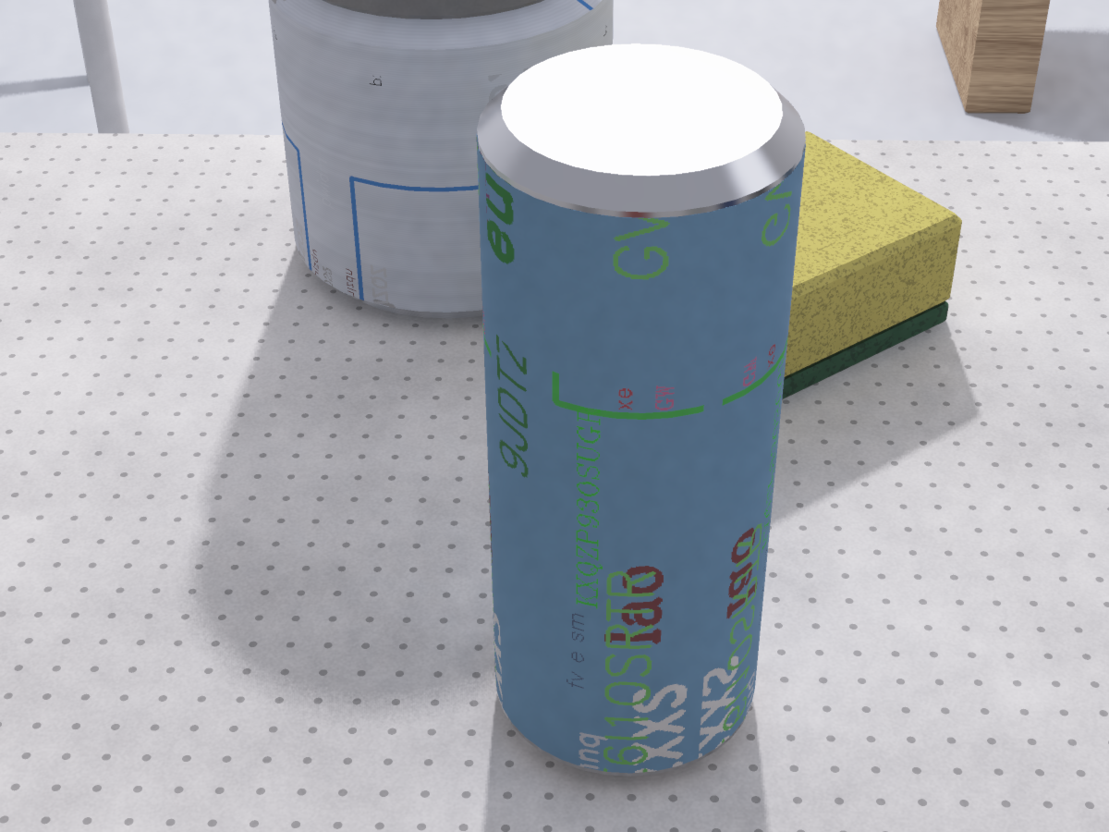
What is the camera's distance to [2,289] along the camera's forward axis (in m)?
0.48

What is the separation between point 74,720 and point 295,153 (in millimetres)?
169

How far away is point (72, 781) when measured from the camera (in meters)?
0.34

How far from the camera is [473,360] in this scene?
0.46 m

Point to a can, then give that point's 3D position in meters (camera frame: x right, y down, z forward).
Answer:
(633, 394), at (0.013, -0.004, 0.283)

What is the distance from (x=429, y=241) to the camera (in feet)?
1.47

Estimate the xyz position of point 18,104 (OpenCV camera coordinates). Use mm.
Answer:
(-595, -345, 1942)

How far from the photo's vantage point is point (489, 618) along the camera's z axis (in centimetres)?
37.9

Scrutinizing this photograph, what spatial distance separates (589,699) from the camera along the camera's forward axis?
0.33 meters

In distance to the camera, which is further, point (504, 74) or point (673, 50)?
point (504, 74)

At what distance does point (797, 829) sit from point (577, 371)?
108 mm

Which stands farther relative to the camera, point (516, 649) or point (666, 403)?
point (516, 649)

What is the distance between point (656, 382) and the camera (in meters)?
0.28

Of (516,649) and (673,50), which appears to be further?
(516,649)

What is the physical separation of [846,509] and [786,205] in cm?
14.6

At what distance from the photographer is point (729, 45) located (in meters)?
2.05

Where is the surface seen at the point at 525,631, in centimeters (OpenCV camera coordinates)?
(-0.5, 4.0, 32.7)

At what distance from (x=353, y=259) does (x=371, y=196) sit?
0.073 ft
